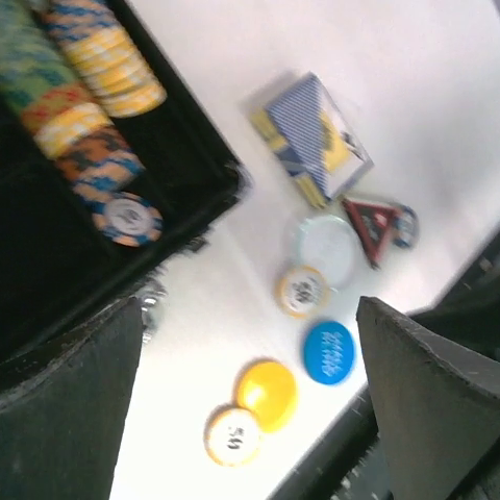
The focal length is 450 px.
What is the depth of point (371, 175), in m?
0.408
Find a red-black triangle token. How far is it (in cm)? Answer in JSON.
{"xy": [373, 216], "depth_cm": 39.3}
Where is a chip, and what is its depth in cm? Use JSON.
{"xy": [231, 431], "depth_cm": 30.3}
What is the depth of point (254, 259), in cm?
33.7
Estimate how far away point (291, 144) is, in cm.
34.1
